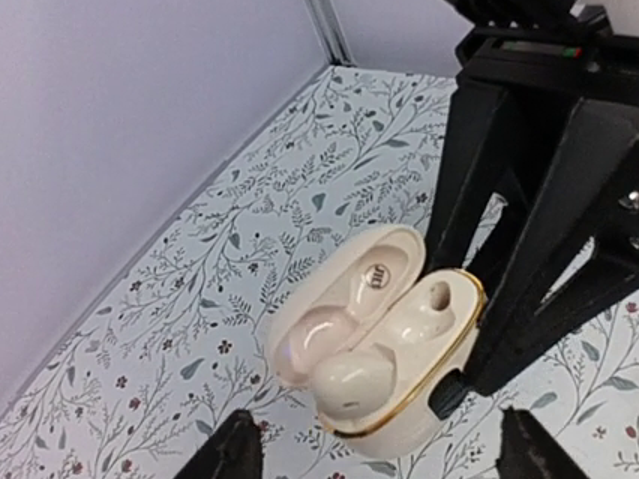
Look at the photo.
For the cream earbud @ 351,383 versus the lid @ 351,290 in the camera frame, the vertical direction is down.
To get the cream charging case @ 365,338 to the position of the lid @ 351,290, move it in camera terms 3 mm left, 12 mm up and 2 mm forward.
